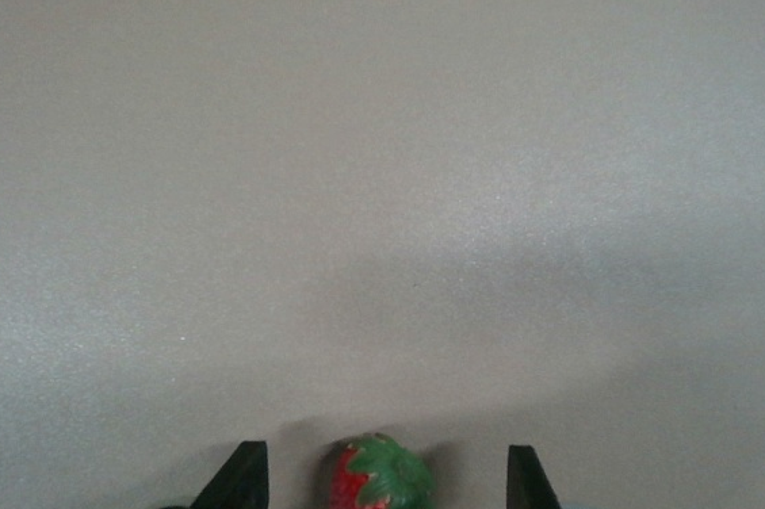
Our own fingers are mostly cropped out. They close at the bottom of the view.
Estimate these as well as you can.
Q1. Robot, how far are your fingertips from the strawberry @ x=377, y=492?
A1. 1.8 cm.

